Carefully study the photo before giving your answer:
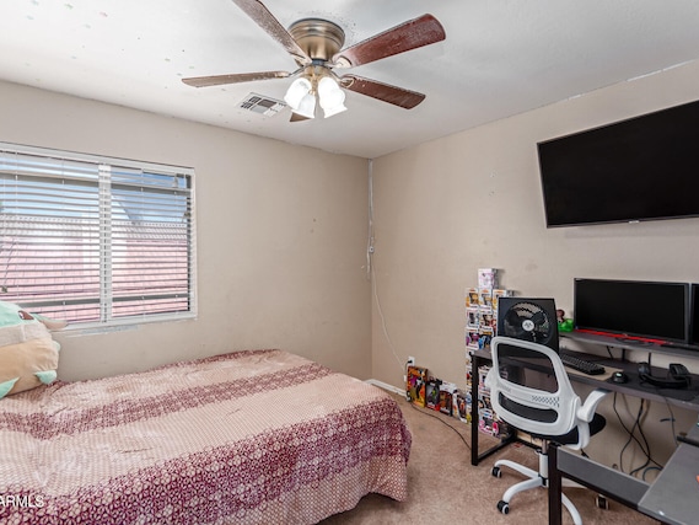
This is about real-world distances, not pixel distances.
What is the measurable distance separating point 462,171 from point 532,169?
0.60 meters

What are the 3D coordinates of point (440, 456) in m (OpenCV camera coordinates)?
(0.65, 1.39, 2.65)

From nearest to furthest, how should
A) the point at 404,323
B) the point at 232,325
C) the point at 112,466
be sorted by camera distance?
the point at 112,466 → the point at 232,325 → the point at 404,323

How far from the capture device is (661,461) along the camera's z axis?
2.14 m

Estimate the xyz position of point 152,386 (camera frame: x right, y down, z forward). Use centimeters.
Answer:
(-124, 78, 234)

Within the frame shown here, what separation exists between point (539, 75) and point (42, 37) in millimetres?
2677

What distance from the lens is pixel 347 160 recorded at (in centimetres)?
393

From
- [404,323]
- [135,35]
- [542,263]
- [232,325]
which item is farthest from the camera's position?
[404,323]

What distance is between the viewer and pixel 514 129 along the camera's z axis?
283cm

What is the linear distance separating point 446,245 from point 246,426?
2280 millimetres

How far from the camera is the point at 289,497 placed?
173 cm

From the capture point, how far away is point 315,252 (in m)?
3.72

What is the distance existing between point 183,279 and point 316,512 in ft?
6.48

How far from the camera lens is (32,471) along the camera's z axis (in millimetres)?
1361

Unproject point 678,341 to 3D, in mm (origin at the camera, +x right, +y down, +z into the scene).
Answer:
(1769, 422, 1983)

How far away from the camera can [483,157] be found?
3041mm

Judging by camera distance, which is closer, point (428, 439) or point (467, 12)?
point (467, 12)

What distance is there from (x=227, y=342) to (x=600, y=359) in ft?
8.99

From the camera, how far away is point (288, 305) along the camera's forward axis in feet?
11.6

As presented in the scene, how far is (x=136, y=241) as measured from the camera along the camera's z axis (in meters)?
2.77

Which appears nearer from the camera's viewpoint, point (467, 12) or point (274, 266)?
point (467, 12)

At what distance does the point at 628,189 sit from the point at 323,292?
8.51ft

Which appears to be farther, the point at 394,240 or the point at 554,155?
the point at 394,240
